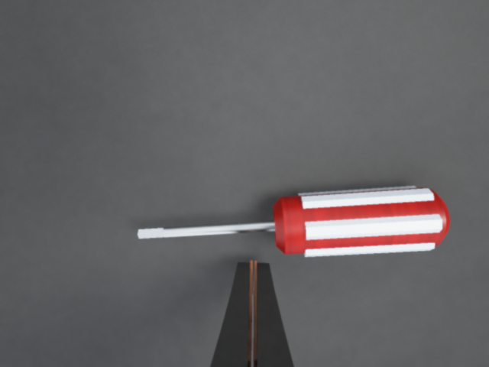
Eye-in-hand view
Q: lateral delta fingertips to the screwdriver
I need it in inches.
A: The lateral move that lines the hand up with the screwdriver is 1 inch right.
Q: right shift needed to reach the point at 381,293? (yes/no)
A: yes
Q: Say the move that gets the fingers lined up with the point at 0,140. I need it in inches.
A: Lining up the fingers on the point at 0,140 means moving them 4 inches left and 2 inches up.
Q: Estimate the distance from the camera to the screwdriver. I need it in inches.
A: Measured from the camera, the screwdriver is 4 inches away.
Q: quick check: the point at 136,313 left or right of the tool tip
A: Relative to my fingers, the point at 136,313 is on my left.
